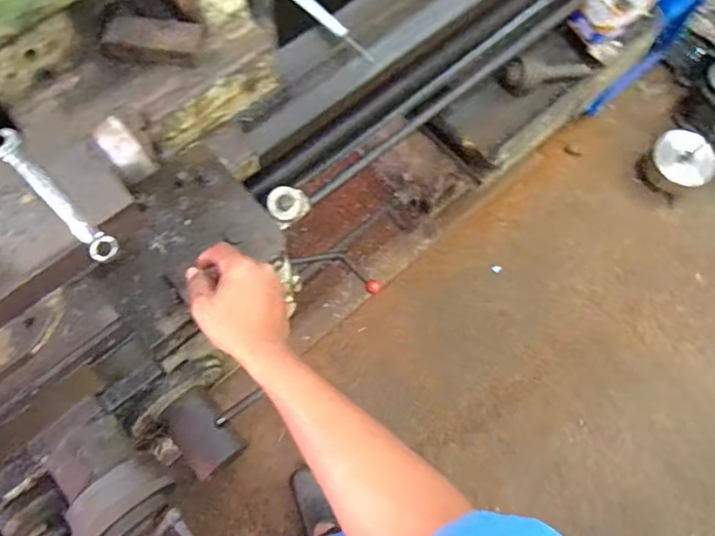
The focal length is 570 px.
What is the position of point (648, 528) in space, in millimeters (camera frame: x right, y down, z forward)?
(703, 636, 1439)

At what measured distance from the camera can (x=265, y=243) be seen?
0.66 m

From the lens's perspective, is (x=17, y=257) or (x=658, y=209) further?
(x=658, y=209)

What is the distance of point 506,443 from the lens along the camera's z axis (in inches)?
59.61

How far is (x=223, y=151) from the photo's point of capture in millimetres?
717

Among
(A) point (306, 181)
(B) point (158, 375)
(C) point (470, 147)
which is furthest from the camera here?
(C) point (470, 147)

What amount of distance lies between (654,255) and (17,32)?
1707mm

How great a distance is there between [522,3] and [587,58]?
0.35m

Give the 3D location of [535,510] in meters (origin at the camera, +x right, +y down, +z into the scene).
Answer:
(0.430, 0.592, 1.424)

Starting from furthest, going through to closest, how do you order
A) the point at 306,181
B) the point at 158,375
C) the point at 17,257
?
the point at 306,181, the point at 158,375, the point at 17,257

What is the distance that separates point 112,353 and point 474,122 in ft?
3.23

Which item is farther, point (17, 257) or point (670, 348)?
point (670, 348)

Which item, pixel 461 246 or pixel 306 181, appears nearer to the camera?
pixel 306 181

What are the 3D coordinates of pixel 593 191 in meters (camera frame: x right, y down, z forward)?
(0.710, -0.231, 1.806)

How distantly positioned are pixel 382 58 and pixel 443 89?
1.090 ft

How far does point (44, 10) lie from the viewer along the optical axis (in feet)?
1.91

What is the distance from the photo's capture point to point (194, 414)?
2.506 ft

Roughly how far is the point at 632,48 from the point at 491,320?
747mm

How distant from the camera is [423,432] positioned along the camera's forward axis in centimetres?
154.2

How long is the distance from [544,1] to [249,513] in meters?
1.30

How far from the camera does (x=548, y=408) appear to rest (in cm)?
153.2

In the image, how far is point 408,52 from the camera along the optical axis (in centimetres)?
84.3

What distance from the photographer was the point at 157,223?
2.163 ft
